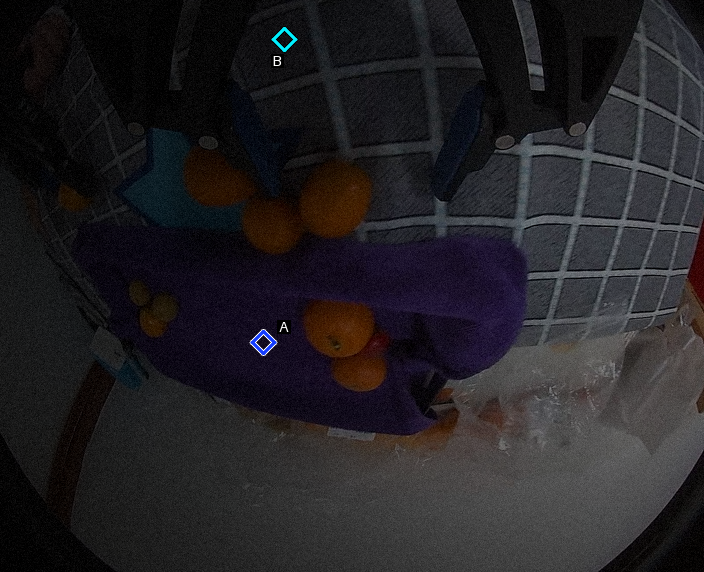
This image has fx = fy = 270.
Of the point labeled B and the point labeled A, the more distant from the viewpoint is the point labeled A.
